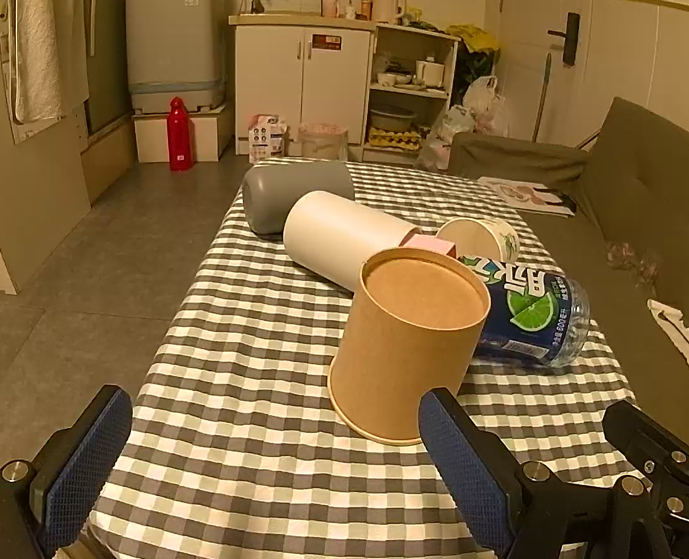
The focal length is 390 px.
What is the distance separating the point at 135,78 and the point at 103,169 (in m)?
0.54

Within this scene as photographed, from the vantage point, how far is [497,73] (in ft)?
6.39

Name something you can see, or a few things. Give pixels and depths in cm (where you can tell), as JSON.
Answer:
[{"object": "grey tumbler", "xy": [295, 196]}, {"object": "blue lime-label bottle", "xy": [529, 317], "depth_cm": 24.9}, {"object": "brown paper cup", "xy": [406, 342], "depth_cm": 17.9}, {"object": "checked tablecloth", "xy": [264, 459], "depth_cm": 19.2}, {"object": "small white paper cup", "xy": [482, 239], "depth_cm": 31.4}]

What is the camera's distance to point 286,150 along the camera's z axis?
6.554 feet

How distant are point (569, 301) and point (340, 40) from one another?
1914 millimetres

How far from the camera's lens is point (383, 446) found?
212 mm

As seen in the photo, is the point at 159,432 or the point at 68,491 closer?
the point at 68,491

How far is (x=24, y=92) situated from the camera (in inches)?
30.82

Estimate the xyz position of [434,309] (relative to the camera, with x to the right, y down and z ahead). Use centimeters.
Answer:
(4.7, 1.5, 19.5)

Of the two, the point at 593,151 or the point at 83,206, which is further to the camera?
the point at 83,206

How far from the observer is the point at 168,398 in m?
0.21

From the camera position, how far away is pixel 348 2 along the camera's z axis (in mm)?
1713

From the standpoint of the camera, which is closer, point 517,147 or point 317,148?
point 517,147

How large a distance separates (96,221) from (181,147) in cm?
64.2

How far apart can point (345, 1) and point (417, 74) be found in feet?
1.90

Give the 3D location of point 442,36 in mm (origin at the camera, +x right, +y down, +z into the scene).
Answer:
(596, -1312, 1782)

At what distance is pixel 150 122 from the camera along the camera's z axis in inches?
67.67

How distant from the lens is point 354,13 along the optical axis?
1714 mm
